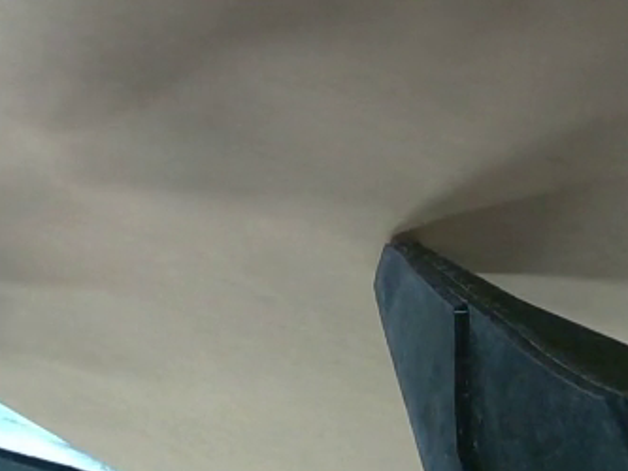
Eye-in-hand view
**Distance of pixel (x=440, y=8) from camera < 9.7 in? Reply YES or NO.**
YES

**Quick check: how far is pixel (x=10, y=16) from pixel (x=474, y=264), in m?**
Estimated: 0.10 m.

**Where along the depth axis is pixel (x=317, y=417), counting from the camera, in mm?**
That's 222 mm.

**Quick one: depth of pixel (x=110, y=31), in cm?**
I'd say 12 cm.

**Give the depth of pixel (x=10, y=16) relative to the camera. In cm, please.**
It's about 12 cm away.

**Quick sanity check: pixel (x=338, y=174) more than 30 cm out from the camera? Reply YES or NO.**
NO

